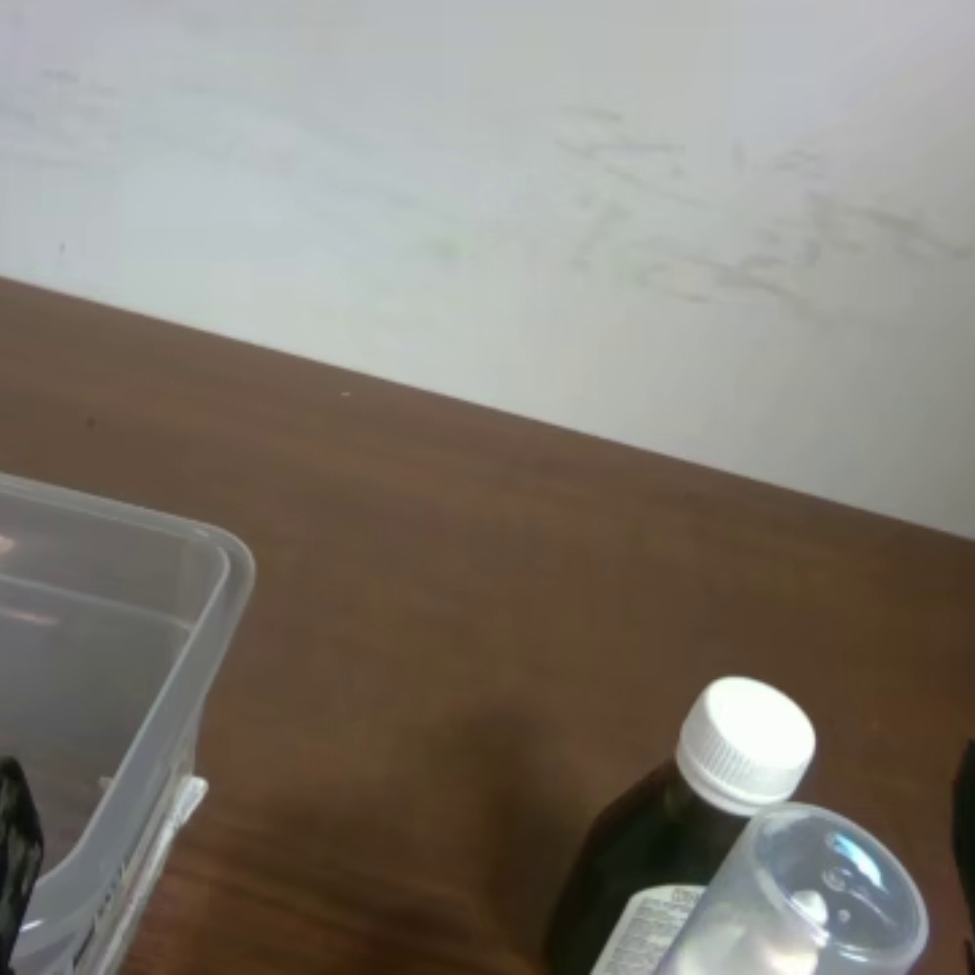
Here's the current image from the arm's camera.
To pick up the round cap @ (748, 740), how wide is it across in mm? Roughly is fine. Answer in JSON. Answer: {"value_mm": 29}
